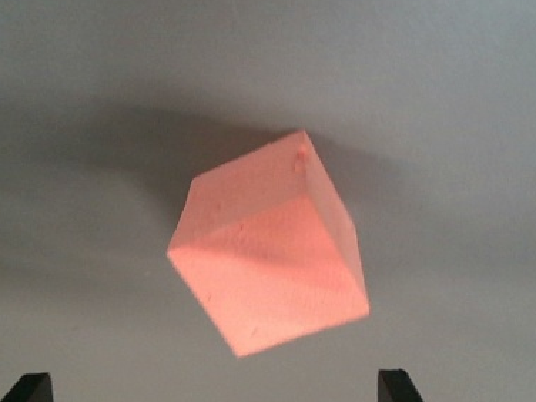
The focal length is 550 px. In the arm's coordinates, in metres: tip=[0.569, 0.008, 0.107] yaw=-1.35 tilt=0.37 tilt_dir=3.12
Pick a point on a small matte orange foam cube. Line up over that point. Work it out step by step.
Small matte orange foam cube: at (264, 245)
Where the gripper would land: (236, 271)
Error right in the image ≈ 0.011 m
Error up in the image ≈ 0.013 m
Image right, in the arm's axes = (cos(yaw), sin(yaw)) = (cos(-1.35), sin(-1.35)) = (0.219, -0.976)
Image up, in the arm's axes = (-sin(yaw), cos(yaw)) = (0.976, 0.219)
Move = error right * image right + error up * image up = 0.011 * (0.219, -0.976) + 0.013 * (0.976, 0.219) = (0.015, -0.008) m
Goal = tip + move = (0.569, 0.008) + (0.015, -0.008) = (0.584, 0.000) m
Distance to move = sqrt(0.015^2 + (-0.008)^2) = 0.017 m
Lined up already (within 0.02 m)? 0.017 < 0.02, so yes
